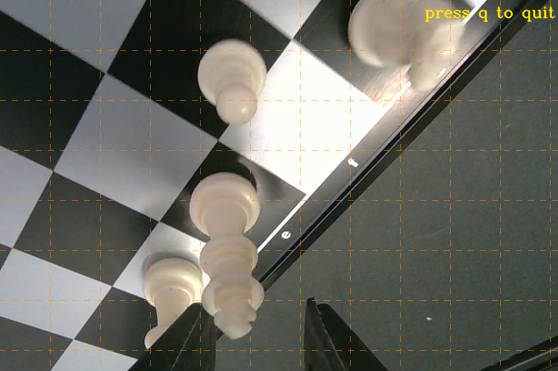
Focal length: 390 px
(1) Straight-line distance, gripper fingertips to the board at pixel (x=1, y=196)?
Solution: about 7.8 centimetres
